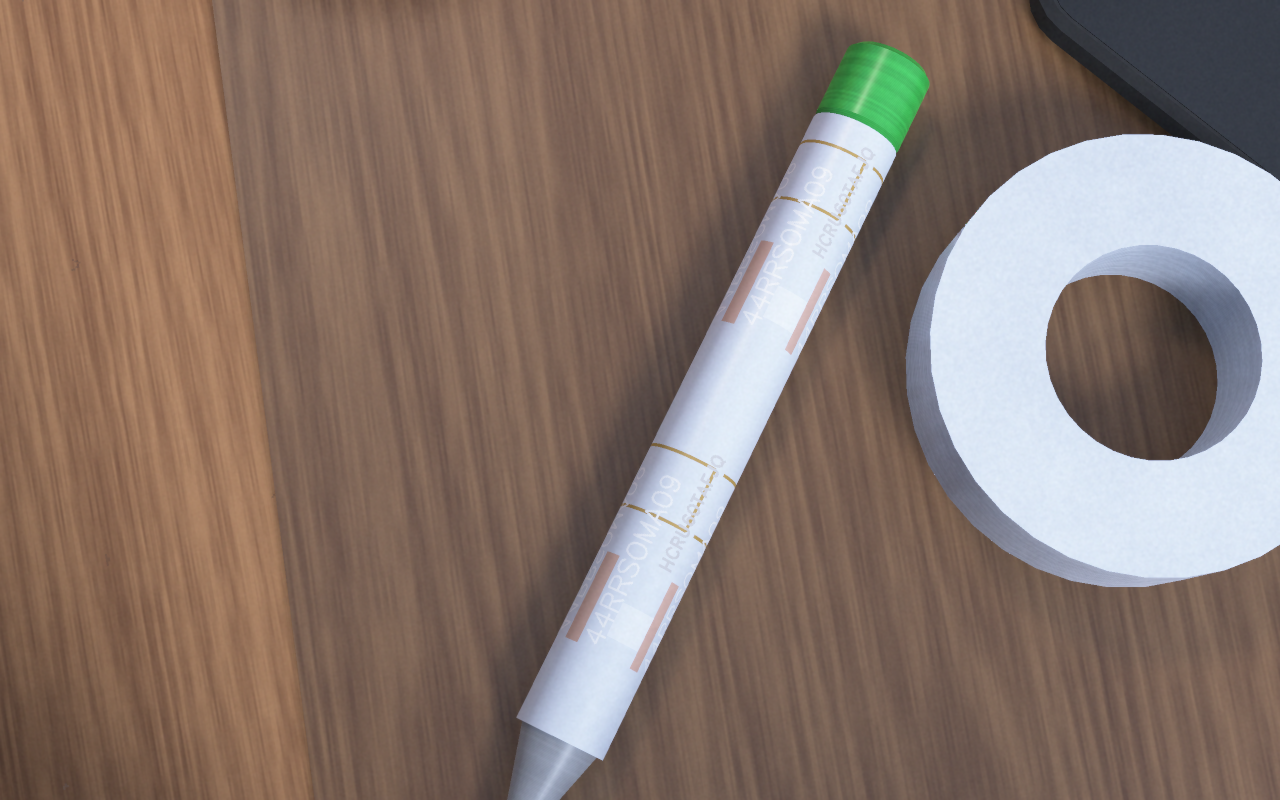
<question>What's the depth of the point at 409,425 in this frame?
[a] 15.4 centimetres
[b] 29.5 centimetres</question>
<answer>[b]</answer>
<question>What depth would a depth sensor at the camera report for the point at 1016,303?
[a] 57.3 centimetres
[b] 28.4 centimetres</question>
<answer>[b]</answer>
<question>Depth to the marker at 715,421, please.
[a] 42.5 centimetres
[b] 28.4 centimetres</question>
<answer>[b]</answer>
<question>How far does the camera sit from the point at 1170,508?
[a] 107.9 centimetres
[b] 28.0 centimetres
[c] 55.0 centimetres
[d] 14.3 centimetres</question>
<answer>[b]</answer>
